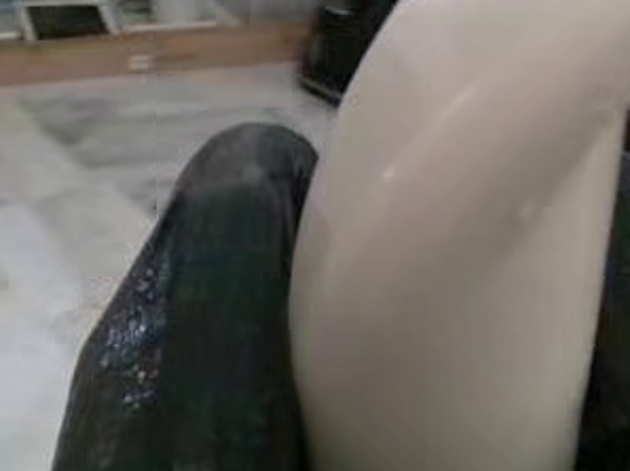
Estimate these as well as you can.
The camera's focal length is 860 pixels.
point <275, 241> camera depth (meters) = 0.067
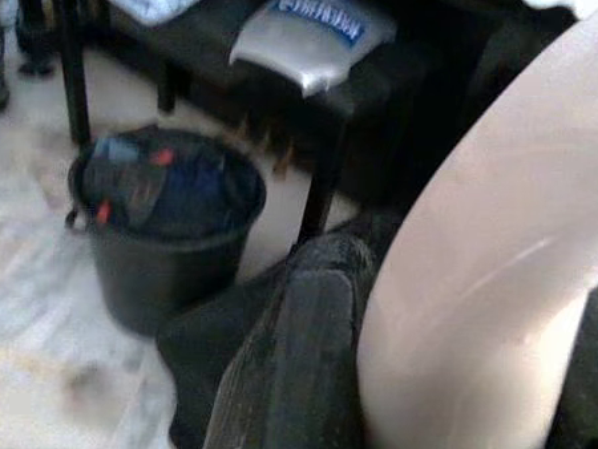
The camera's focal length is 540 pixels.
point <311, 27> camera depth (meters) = 0.751
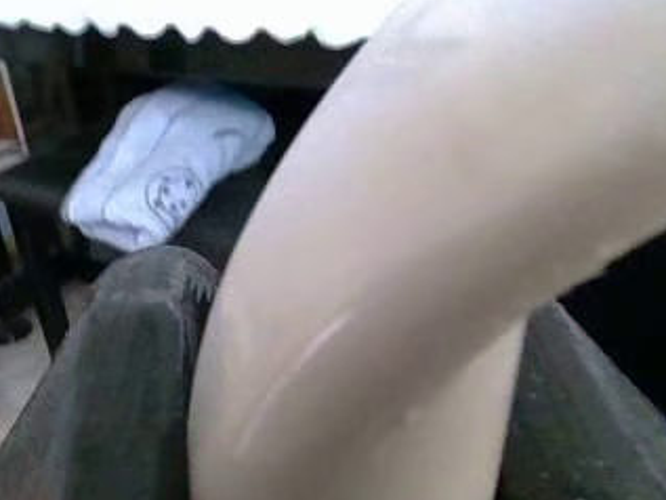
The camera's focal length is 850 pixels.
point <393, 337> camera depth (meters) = 0.069
